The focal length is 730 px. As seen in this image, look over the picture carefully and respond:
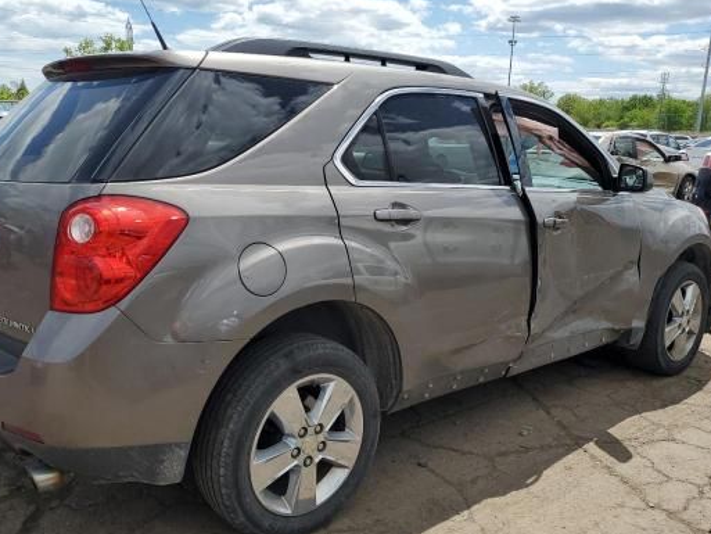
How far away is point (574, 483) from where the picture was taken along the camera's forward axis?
3257 millimetres

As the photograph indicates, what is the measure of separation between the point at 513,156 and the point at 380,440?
1.52 meters

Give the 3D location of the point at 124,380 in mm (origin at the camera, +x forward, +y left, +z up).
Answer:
(2191, 702, -345)

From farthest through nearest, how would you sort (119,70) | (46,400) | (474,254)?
1. (474,254)
2. (119,70)
3. (46,400)

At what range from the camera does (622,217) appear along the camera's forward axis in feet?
13.3

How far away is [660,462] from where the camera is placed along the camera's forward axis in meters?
3.50

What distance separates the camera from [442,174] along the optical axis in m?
3.16

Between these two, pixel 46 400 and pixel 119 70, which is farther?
pixel 119 70

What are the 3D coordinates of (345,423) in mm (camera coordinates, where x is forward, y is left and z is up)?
(2799, 38, -602)

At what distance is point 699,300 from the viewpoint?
476 cm

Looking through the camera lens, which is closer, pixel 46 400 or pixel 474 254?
pixel 46 400

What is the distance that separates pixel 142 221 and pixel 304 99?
855mm

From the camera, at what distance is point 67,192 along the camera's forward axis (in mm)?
2289

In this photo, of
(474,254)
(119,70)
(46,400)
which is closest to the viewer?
(46,400)

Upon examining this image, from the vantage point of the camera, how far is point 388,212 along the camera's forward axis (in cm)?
281

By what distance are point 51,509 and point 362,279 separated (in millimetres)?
1552

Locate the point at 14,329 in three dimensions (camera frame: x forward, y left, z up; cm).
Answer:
(237, 112, -21)

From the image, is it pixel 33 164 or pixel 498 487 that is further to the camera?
pixel 498 487

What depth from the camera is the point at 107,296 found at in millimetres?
2160

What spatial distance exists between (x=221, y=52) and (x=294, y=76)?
28 cm

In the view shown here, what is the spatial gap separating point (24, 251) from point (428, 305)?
5.00ft

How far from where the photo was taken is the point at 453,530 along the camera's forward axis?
284cm

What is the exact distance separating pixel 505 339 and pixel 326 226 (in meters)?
1.23
